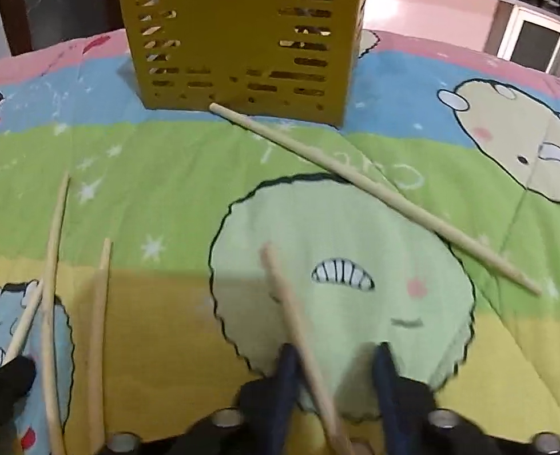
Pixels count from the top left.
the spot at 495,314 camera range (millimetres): 124
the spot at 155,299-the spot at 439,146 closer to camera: spot at 155,299
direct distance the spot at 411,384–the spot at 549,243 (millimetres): 120
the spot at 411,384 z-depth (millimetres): 90
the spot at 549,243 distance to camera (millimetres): 142
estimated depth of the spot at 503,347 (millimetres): 115
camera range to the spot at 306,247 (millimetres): 149
